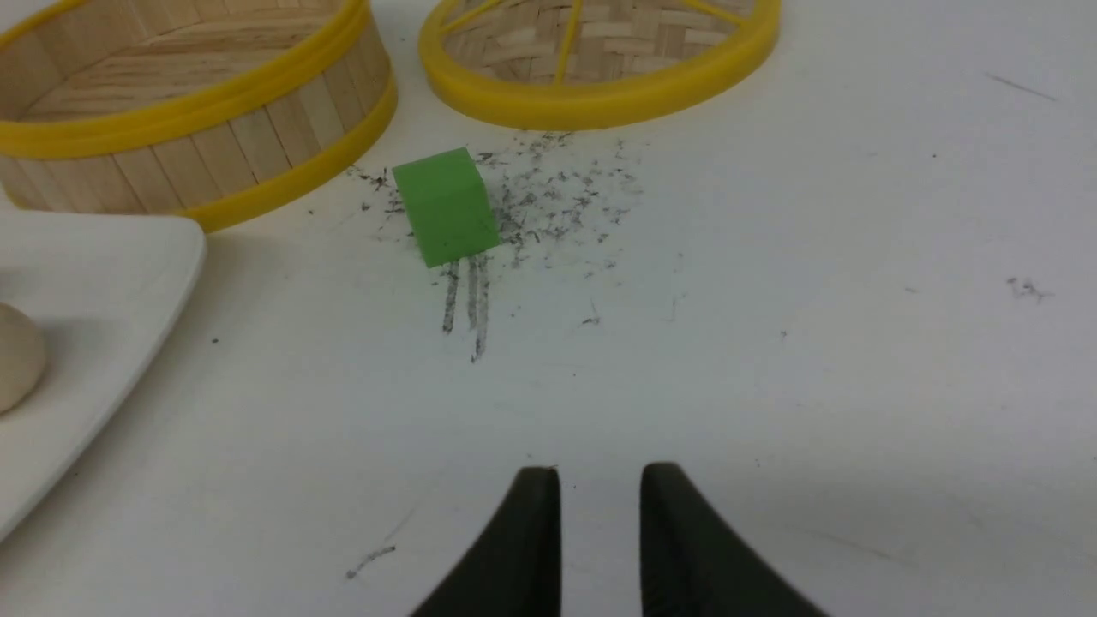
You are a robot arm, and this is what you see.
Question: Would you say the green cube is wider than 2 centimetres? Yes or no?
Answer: yes

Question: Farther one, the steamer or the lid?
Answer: the lid

